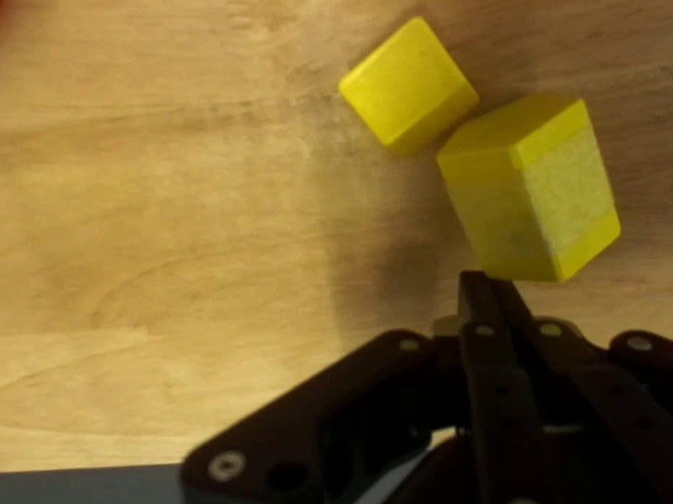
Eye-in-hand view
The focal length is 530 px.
To place a cup beside the smaller yellow block at (404, 84) on the side away from the larger yellow block at (566, 193), should it go left or right of the smaller yellow block at (404, 84) in the image?
Left.
From the camera's view, which of the two is not the rightmost: the larger yellow block at (566, 193) or the smaller yellow block at (404, 84)?
The smaller yellow block.
Reading the image line by line, starting at the top like a page of text, which of the smaller yellow block at (404, 84) or the larger yellow block at (566, 193) comes earlier?
The smaller yellow block.
